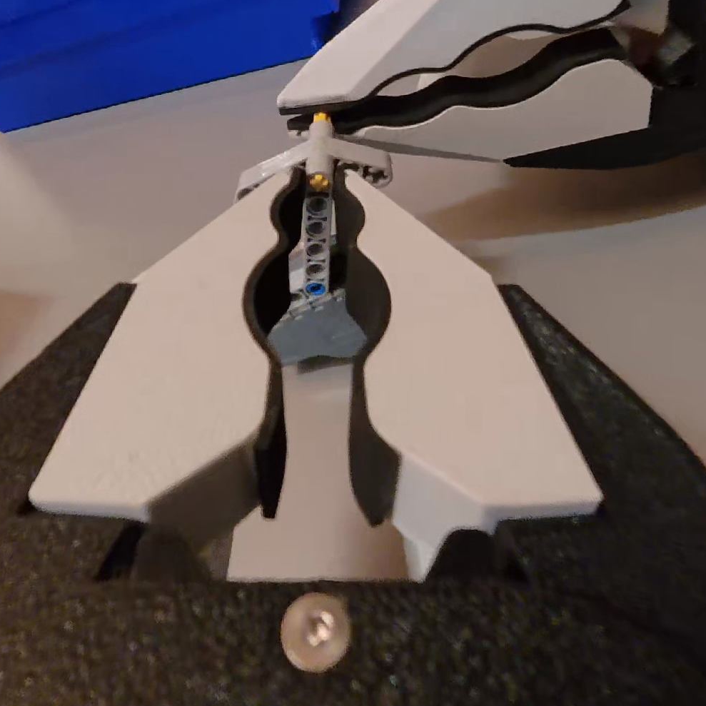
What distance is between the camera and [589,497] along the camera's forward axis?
7.1 centimetres

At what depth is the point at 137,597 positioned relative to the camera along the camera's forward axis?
57 mm

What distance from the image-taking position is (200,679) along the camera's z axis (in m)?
0.05

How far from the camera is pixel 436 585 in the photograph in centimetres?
6.0

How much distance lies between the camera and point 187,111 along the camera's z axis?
0.33 meters

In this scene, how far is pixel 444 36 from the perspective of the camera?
13.2 cm

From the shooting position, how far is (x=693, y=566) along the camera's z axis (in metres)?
0.07

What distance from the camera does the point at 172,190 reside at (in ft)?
0.95
